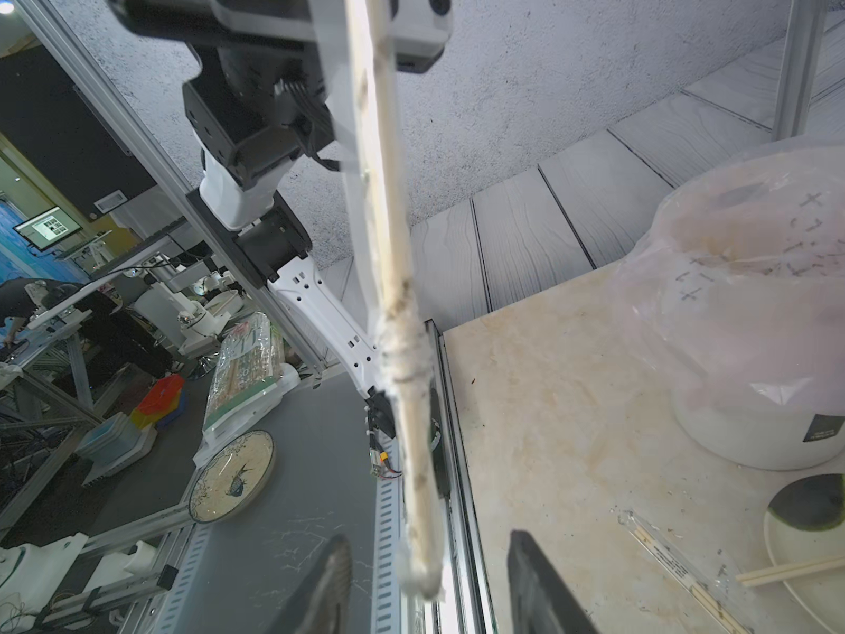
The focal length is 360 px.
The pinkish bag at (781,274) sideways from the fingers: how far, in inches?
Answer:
Roughly 9.2 in right.
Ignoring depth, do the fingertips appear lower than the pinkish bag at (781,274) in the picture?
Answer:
Yes.
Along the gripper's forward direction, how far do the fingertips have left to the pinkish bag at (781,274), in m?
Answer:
Looks like 0.171 m.
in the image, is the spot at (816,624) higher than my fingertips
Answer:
No.
